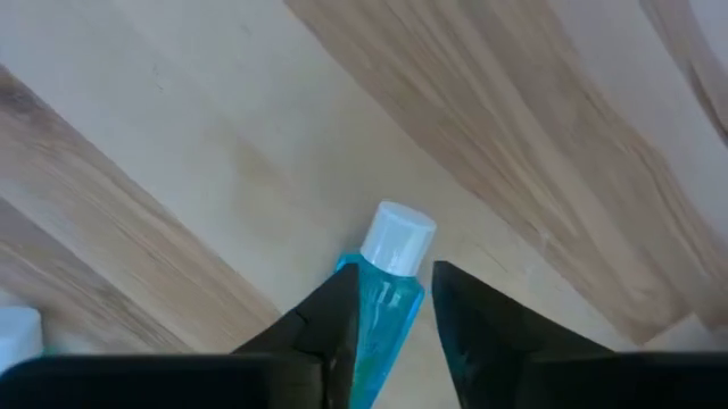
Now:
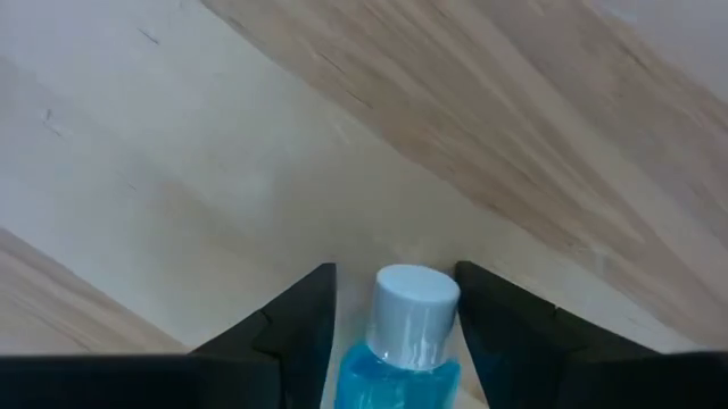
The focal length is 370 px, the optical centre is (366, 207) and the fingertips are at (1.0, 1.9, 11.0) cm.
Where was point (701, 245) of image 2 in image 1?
[615, 244]
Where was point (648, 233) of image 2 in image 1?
[581, 229]
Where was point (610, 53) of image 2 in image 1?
[576, 98]
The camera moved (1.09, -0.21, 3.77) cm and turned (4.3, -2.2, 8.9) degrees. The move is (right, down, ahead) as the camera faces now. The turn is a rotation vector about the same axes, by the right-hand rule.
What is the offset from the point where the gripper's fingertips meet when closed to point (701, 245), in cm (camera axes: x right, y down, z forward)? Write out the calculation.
Match in image 1: (615, 244)
Lens distortion: small
With the camera's turn undone = (615, 244) rotated by (-4.3, 2.2, -8.9) degrees = (643, 232)
Parallax in x = 643 - 701 = -58 px
Pixels from centre = 643 - 366 = 277 px
Depth = (focal length * move right - pixels from centre * move ahead) / parallax = (370 * 1.09 - 277 * 3.77) / (-58) = (403.3 - 1044.29) / (-58) = -640.99 / (-58) = 11.1 cm
Right of the camera: about 10.2 cm
Down from the camera: about 1.2 cm
From the fingertips = (right, down, depth) - fingertips = (10.2, 1.2, 11.1) - (1.0, 1.9, 11.0) = (9.2, -0.7, 0.1) cm
Between the fingers? no
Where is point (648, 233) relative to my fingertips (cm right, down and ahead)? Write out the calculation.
Match in image 1: (581, 229)
Lens distortion: small
With the camera's turn undone = (581, 229) rotated by (-4.3, 2.2, -8.9) degrees = (604, 222)
Parallax in x = 604 - 648 = -44 px
Pixels from centre = 604 - 366 = 238 px
Depth = (focal length * move right - pixels from centre * move ahead) / parallax = (370 * 1.09 - 238 * 3.77) / (-44) = (403.3 - 897.26) / (-44) = -493.96 / (-44) = 11.2 cm
Right of the camera: about 8.7 cm
Down from the camera: about 0.8 cm
From the fingertips = (right, down, depth) - fingertips = (8.7, 0.8, 11.2) - (1.0, 1.9, 11.0) = (7.7, -1.1, 0.2) cm
Between the fingers? no
